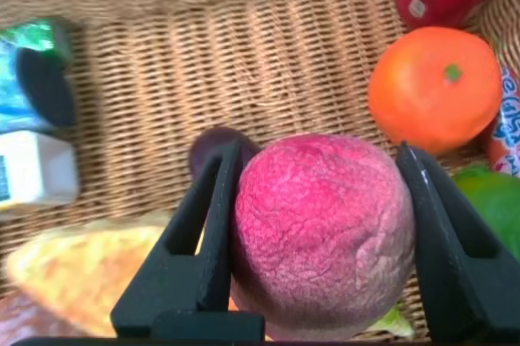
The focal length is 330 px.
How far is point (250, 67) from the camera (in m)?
0.227
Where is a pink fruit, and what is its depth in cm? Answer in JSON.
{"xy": [323, 247], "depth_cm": 9.1}
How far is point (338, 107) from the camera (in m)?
0.224
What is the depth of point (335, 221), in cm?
9.2
